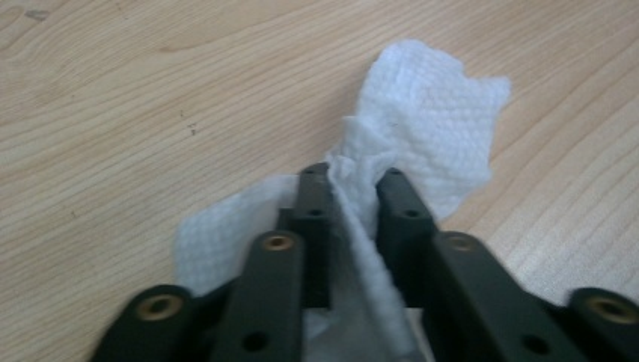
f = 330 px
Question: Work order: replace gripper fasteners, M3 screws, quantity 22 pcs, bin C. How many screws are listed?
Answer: 22 pcs

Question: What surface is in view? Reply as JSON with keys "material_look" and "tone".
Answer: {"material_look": "wood grain", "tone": "light"}

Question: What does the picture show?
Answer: A black gripper is pinching a crumpled white textured cloth or paper towel over a light wood-grain surface.

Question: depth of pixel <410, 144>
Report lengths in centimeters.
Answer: About 9.9 centimetres.

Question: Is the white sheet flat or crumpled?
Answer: Crumpled and bunched up

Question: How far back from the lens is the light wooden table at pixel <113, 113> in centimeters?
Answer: About 12.4 centimetres.

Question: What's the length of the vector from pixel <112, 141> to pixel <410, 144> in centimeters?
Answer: About 10.7 centimetres.

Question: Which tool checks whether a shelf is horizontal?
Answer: A spirit level

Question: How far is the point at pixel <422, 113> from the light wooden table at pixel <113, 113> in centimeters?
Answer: About 11.3 centimetres.

